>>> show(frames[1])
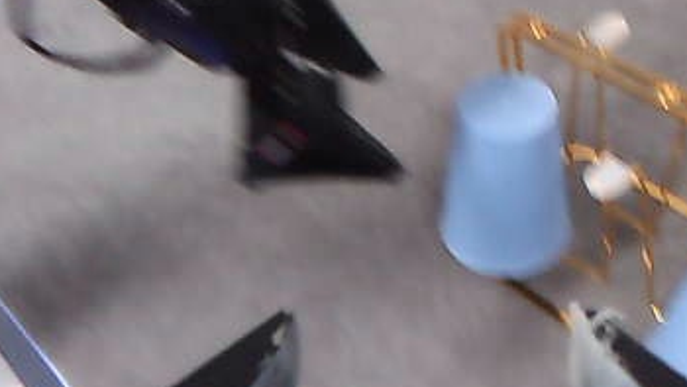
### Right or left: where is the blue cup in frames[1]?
right

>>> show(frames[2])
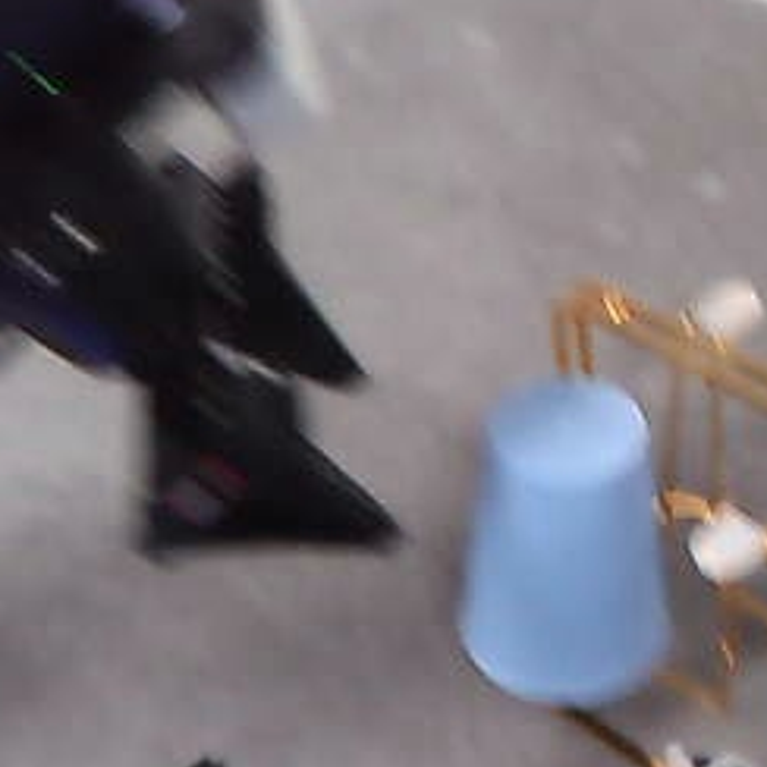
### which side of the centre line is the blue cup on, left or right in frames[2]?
right

